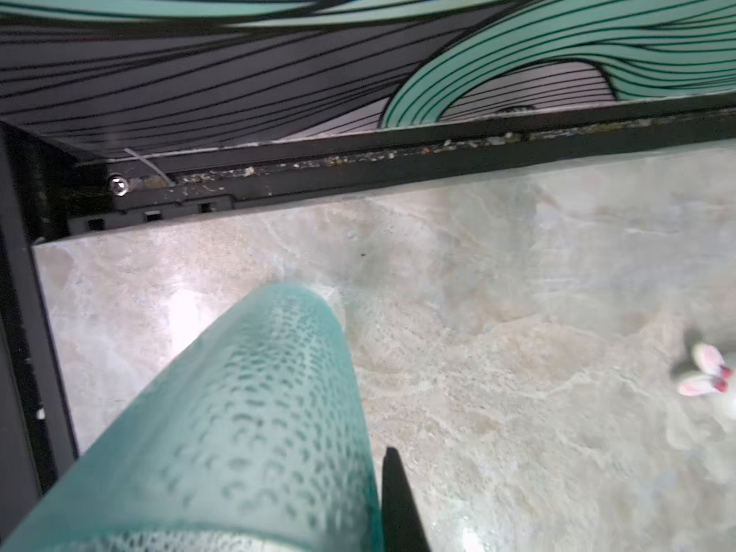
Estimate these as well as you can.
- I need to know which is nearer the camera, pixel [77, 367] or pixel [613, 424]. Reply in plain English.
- Pixel [77, 367] is nearer.
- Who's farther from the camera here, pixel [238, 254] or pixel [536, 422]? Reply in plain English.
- It's pixel [536, 422].
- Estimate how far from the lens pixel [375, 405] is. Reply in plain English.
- About 183 millimetres.
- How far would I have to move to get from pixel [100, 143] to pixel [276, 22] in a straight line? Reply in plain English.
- Looks like 134 millimetres.
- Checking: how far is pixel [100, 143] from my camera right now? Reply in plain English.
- Close to 181 millimetres.
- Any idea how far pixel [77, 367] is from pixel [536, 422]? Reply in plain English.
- Approximately 267 millimetres.
